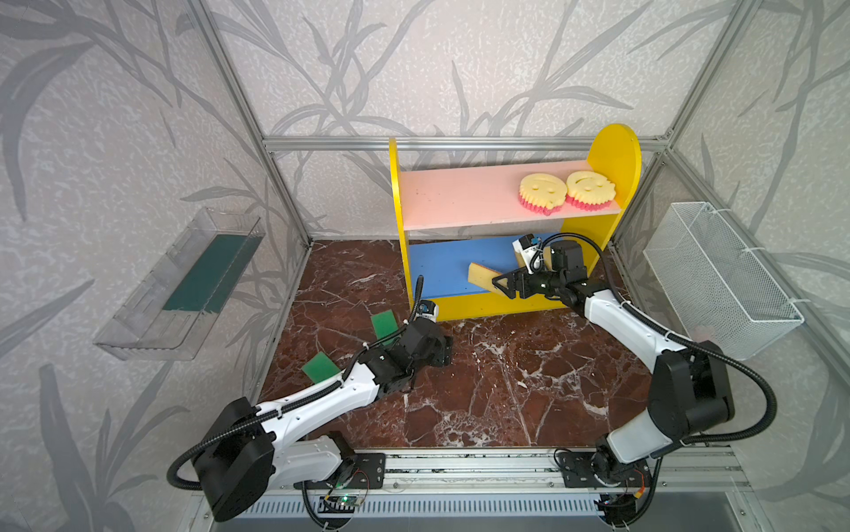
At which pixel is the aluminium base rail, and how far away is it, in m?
(524, 478), 0.745 m
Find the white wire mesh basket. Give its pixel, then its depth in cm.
(727, 300), 64.3 cm
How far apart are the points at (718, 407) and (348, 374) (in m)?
0.553
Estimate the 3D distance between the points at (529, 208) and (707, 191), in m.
0.501
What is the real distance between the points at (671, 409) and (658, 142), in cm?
81.2
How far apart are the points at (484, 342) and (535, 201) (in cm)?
46.0
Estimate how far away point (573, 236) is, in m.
0.768
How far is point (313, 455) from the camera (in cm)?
57.1
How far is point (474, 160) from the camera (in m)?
1.037
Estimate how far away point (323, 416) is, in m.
0.490
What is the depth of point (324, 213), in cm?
118.9
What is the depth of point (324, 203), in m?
1.158
